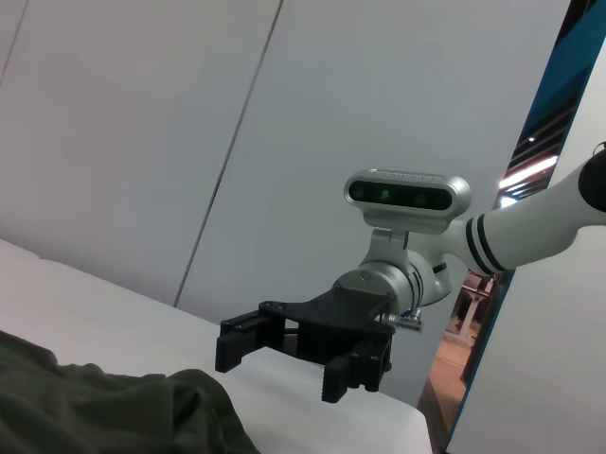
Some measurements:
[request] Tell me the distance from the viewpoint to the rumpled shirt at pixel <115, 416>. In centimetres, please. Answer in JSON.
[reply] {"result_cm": 40.5}
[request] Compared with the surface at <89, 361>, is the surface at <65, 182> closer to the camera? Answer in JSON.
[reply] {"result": false}
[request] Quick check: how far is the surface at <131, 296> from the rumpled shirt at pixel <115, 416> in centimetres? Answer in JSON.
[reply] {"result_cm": 42.7}
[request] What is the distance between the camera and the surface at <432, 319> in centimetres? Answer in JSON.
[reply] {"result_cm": 81.9}
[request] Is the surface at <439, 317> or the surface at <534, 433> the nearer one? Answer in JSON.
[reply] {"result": "surface at <439, 317>"}
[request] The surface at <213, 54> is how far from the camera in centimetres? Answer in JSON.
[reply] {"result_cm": 86.2}
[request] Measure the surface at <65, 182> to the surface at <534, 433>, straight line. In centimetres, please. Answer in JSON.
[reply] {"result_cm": 93.1}
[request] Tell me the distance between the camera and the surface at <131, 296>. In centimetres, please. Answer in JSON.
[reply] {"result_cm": 81.6}
